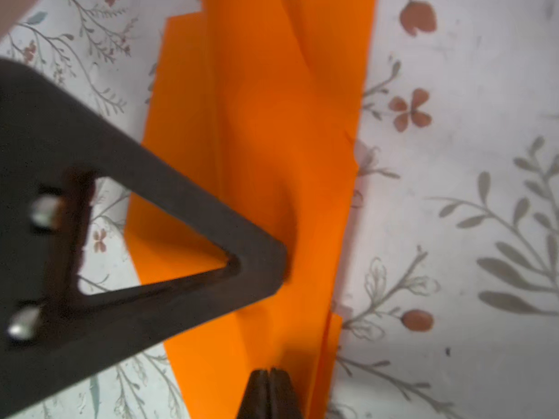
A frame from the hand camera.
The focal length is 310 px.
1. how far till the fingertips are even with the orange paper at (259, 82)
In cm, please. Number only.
5.6
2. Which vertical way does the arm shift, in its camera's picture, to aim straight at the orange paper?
up
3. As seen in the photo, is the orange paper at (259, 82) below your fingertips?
no
